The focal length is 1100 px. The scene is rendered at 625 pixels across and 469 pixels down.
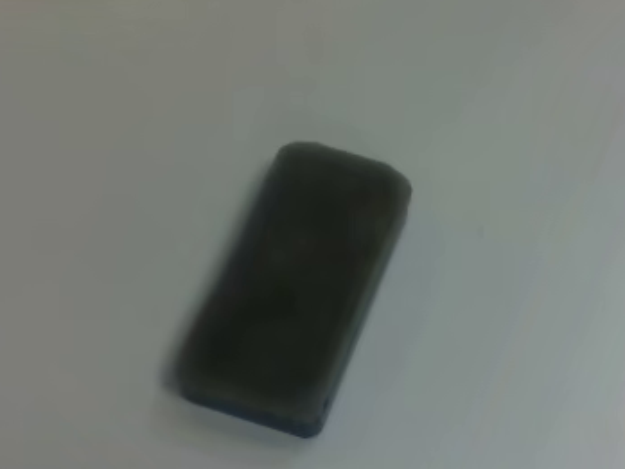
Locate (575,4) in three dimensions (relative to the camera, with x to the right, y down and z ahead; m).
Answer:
(0.117, -0.102, 0.489)

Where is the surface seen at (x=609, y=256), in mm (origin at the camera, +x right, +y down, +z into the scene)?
(113, 8, 413)

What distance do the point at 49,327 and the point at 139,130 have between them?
0.304 ft

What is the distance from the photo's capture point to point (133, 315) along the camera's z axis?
1.363ft

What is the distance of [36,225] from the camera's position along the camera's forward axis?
1.440 feet

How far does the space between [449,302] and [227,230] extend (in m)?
0.090

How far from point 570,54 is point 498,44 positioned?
0.031m

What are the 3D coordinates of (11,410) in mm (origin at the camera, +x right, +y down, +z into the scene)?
(-104, 62, 396)

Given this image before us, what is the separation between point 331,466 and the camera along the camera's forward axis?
1.230 feet

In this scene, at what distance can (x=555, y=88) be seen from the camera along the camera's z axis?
46.2cm

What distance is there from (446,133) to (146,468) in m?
0.179

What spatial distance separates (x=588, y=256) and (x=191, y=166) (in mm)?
161

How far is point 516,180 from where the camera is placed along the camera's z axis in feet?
1.432

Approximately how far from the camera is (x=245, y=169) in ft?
1.462

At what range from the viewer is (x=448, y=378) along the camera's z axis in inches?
15.45

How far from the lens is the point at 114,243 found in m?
0.432

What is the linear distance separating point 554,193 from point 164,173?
15.5 centimetres

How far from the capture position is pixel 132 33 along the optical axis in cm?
48.9
